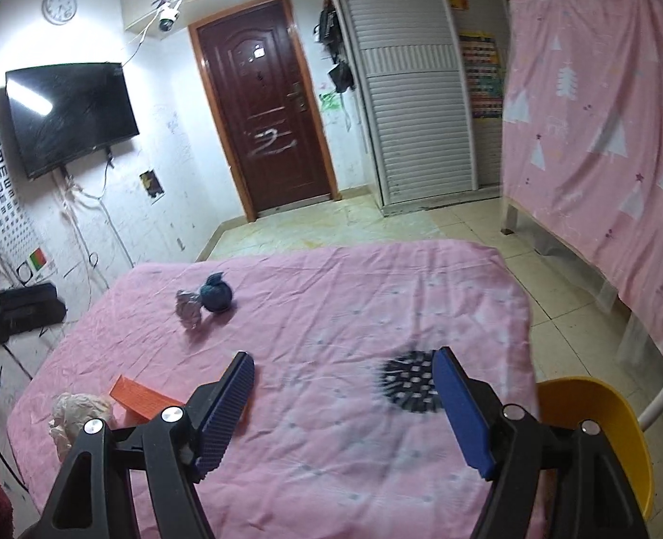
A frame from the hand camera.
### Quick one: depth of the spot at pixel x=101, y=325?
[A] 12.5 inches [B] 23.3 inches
A

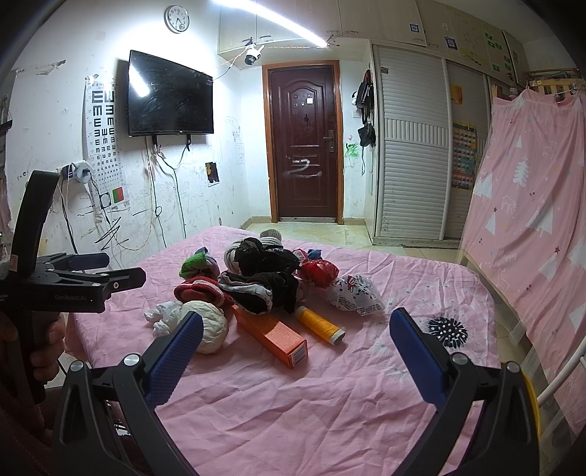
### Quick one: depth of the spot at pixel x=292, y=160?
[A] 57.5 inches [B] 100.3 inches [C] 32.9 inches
B

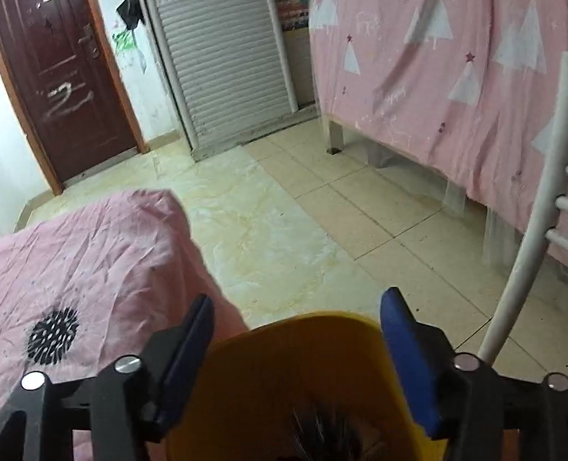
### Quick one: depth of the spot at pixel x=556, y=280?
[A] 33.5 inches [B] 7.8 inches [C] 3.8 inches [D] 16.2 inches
A

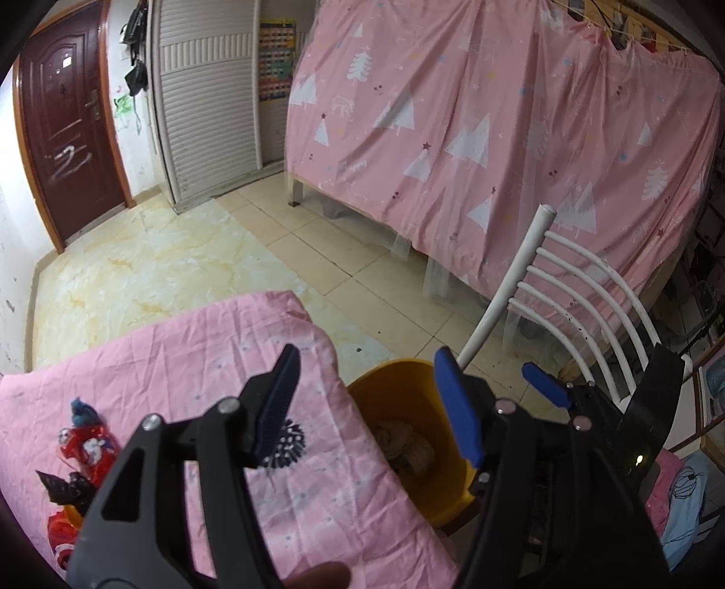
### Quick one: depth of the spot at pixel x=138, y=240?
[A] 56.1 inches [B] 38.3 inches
A

